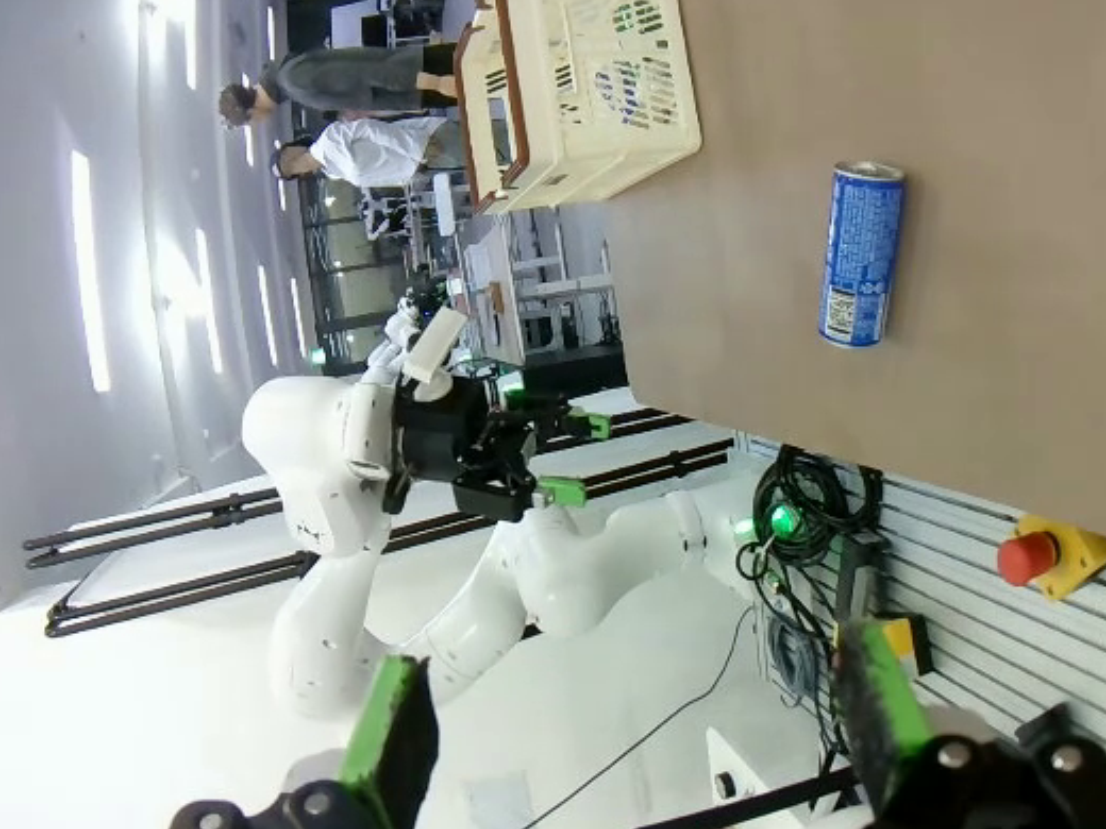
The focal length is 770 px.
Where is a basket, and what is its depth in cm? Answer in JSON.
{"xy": [571, 56], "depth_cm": 72.9}
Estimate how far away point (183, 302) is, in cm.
411.0
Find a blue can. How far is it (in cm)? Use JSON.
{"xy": [868, 190], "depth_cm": 50.0}
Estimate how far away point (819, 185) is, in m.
0.618
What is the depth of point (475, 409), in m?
0.624
